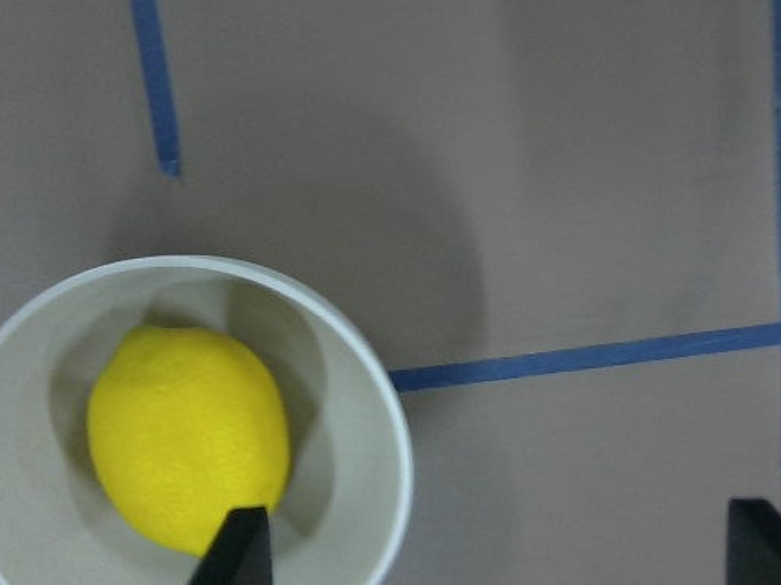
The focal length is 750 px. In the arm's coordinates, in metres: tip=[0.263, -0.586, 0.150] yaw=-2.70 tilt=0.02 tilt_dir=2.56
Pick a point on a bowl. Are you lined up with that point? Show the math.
Bowl: pixel (49, 535)
Going straight down, the gripper lands at: (463, 339)
Error right in the image ≈ -0.156 m
Error up in the image ≈ -0.059 m
Image right, in the arm's axes = (cos(yaw), sin(yaw)) = (cos(-2.70), sin(-2.70)) = (-0.904, -0.427)
Image up, in the arm's axes = (-sin(yaw), cos(yaw)) = (0.427, -0.904)
Move = error right × image right + error up × image up = -0.156 × (-0.904, -0.427) + (-0.059) × (0.427, -0.904) = (0.116, 0.120) m
Target = tip + move = (0.263, -0.586) + (0.116, 0.120) = (0.379, -0.466) m
Length of the move = √(0.116² + 0.120²) = 0.167 m
Lined up (within 0.02 m)? 0.167 ≥ 0.02, so no
